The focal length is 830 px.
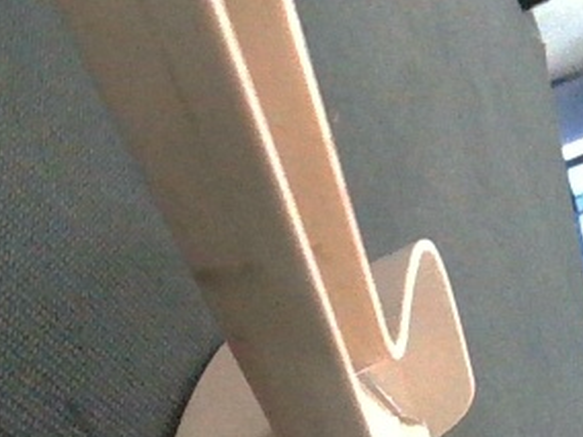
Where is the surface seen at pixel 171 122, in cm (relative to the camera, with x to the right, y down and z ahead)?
(-1.3, -1.0, 8.7)

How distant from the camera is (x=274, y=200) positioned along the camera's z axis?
94mm

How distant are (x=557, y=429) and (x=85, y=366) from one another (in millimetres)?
538

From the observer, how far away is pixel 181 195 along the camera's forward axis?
0.094 m

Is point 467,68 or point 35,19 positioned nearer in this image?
point 35,19

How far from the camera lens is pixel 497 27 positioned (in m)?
1.002

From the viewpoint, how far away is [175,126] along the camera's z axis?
0.087m

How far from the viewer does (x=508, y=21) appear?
1110 mm

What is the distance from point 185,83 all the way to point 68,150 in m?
0.122

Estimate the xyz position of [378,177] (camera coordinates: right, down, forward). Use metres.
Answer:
(0.043, -0.020, 0.429)

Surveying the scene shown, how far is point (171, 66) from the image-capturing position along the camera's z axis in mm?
82

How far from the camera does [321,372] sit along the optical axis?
127 millimetres

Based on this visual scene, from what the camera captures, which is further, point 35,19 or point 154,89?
point 35,19

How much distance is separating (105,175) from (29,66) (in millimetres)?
33

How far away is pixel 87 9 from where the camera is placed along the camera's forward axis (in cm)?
8.0

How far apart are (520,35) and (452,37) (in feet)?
1.580

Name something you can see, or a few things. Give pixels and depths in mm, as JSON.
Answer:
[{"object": "handle", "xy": [214, 117], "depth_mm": 86}]

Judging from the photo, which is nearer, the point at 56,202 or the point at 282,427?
the point at 282,427
